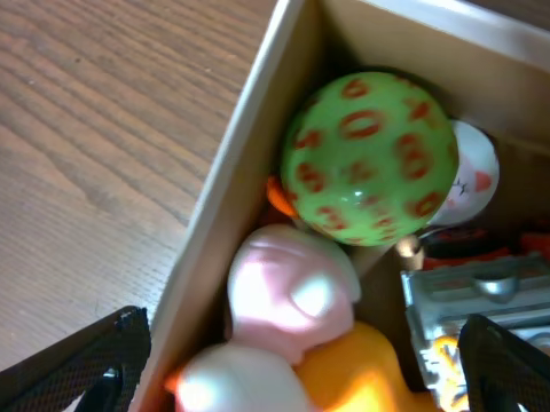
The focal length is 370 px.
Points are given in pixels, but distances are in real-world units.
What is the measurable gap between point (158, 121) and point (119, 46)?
0.048 metres

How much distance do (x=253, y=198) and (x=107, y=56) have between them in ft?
0.447

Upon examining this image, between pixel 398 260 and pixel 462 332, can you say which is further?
pixel 398 260

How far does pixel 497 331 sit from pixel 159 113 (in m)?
0.191

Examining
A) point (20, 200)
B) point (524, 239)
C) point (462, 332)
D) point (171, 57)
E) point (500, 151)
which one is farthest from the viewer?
point (20, 200)

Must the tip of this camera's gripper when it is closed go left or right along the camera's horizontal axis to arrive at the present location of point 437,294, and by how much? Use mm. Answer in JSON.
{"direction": "right", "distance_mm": 50}

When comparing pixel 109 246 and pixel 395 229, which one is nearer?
pixel 395 229

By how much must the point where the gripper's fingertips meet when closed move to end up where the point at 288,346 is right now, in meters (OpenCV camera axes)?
(-0.001, 0.019, 0.047)

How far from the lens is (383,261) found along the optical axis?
0.608 feet

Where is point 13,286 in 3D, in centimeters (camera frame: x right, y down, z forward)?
(-16.1, 5.0, 24.0)

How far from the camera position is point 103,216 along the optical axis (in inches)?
8.77

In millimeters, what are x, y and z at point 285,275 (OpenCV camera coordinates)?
(4, 27, 144)

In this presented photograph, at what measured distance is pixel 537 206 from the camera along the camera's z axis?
0.173m

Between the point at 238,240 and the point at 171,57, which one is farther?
the point at 171,57

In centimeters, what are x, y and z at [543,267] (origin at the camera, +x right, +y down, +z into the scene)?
(9.5, 2.2, 12.3)

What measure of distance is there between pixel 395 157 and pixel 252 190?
5.2cm

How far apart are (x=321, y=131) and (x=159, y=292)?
0.145 metres

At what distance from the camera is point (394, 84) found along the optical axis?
0.129 m

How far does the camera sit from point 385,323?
188mm

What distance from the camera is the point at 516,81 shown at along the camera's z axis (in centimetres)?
10.7

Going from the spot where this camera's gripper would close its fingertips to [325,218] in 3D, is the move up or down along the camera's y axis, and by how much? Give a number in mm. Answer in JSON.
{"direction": "up", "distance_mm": 30}

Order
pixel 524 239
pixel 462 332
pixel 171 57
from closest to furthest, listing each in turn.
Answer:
pixel 462 332, pixel 524 239, pixel 171 57

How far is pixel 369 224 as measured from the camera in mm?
129

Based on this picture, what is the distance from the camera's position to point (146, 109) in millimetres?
212

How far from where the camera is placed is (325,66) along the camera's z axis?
162mm

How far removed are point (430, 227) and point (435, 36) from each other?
0.314 ft

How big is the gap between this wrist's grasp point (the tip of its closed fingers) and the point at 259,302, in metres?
0.050
